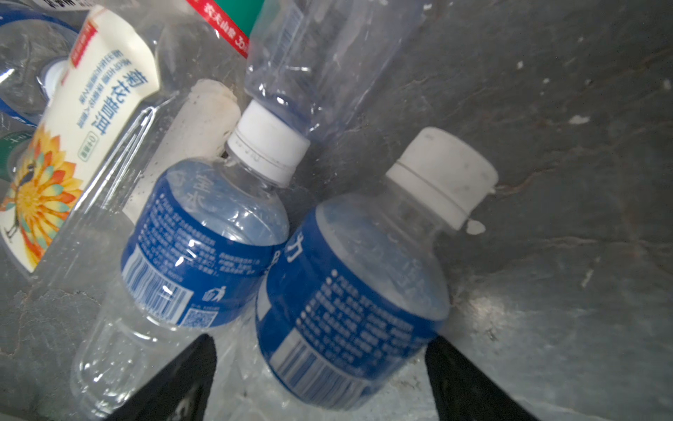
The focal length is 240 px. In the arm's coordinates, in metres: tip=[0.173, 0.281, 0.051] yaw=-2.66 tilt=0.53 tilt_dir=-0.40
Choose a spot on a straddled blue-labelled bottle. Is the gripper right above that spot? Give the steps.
Straddled blue-labelled bottle: at (349, 302)
Spot straight below the gripper: (319, 345)
Gap right in the picture ≈ 0.017 m
Gap up in the picture ≈ 0.027 m
Picture right, in the arm's axes = (cos(yaw), sin(yaw)) = (cos(-2.66), sin(-2.66)) = (-0.886, -0.463)
Picture up, in the arm's axes = (-sin(yaw), cos(yaw)) = (0.463, -0.886)
Move = gap right × picture right + gap up × picture up = 0.017 × (-0.886, -0.463) + 0.027 × (0.463, -0.886) = (-0.003, -0.032) m
New position = tip + move = (0.173, 0.281) + (-0.003, -0.032) = (0.170, 0.249) m
Distance to move = √((-0.003)² + (-0.032)²) = 0.032 m
Lined up (within 0.02 m)? 0.032 ≥ 0.02, so no
